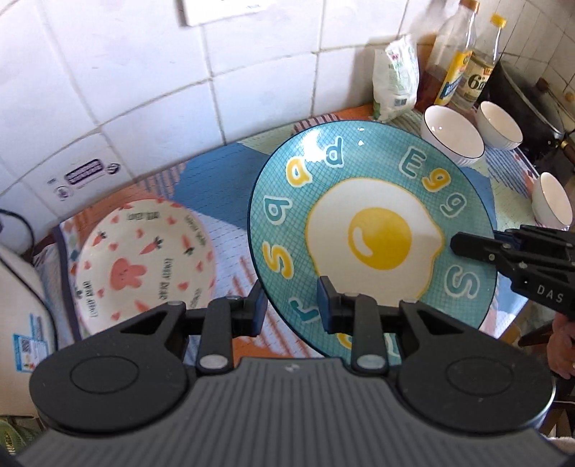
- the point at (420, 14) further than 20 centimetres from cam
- Yes.
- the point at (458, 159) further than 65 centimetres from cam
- No.
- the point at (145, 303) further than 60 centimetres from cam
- No.
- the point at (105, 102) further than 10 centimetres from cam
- Yes.
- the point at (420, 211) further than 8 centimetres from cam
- Yes.
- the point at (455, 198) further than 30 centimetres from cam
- No.
